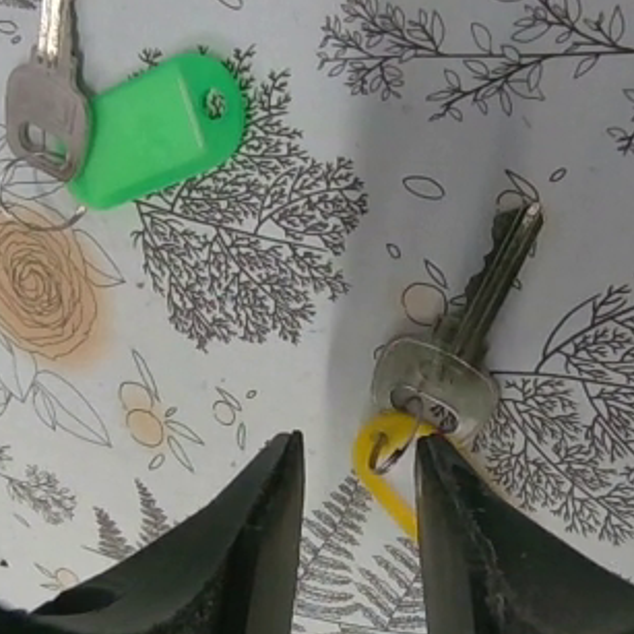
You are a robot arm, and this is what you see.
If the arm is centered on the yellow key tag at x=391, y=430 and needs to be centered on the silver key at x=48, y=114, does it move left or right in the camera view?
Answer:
left
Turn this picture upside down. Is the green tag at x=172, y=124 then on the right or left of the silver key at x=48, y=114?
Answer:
left
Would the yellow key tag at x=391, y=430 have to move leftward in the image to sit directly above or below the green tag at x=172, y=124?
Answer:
yes
